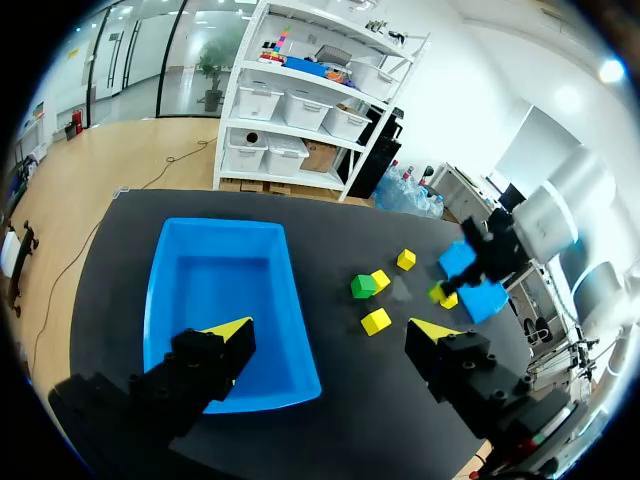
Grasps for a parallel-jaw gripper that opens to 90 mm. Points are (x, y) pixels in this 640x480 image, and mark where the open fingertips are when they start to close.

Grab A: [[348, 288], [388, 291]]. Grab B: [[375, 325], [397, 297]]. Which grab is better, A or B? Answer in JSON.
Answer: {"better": "A", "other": "misses"}

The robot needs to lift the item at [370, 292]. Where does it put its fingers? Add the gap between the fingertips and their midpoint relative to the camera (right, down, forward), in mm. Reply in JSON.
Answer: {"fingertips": [[348, 276], [383, 297]], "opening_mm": 74, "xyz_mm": [65, 76, 367]}

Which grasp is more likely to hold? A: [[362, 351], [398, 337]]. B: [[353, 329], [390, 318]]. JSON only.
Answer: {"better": "B", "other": "misses"}

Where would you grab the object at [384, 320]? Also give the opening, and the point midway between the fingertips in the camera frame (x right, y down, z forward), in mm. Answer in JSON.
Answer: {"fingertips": [[371, 305], [384, 339]], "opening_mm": 63, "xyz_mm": [78, 128, 325]}

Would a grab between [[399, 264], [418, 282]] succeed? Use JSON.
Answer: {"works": false, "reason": "finger_hits_object"}

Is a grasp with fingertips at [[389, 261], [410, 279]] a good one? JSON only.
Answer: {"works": false, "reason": "misses"}

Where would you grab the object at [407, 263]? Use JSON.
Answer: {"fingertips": [[394, 256], [413, 268]]}

